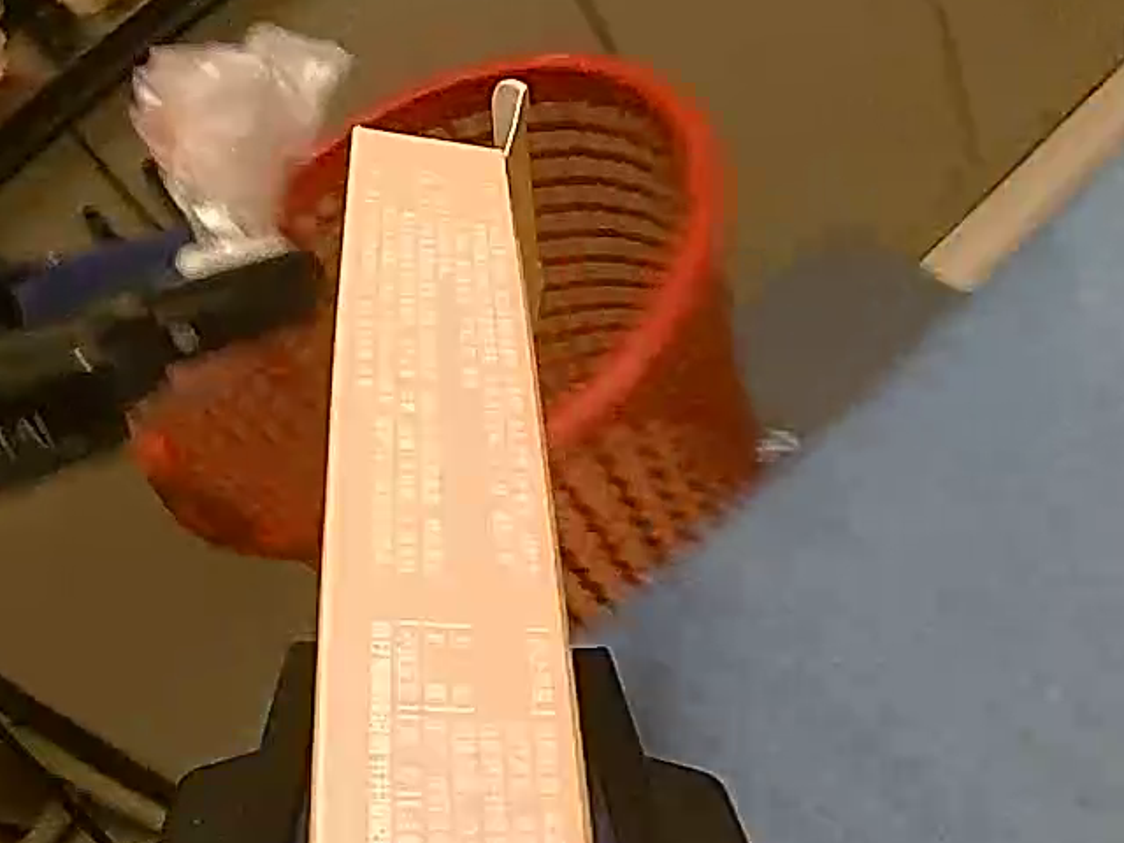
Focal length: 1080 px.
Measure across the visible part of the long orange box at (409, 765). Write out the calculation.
Physical size ≈ 2.3 cm
Edges: (315, 765), (582, 765)
Apparent size = 582 - 315 = 267 px
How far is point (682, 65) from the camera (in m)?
0.928
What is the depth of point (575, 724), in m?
0.094
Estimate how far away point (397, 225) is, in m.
0.148
